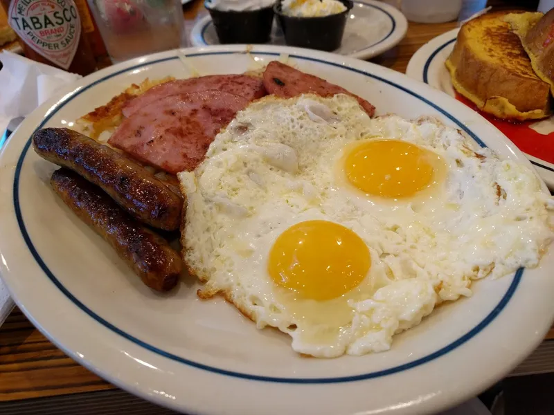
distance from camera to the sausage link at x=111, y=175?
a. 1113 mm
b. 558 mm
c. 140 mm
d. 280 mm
d.
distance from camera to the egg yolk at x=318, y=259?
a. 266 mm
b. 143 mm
a.
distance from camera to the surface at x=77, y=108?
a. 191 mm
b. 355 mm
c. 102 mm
b.
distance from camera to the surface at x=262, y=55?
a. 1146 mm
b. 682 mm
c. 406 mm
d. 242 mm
c.
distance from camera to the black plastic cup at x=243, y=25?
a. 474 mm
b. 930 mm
a.
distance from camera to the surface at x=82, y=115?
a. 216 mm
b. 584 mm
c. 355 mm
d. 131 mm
c.
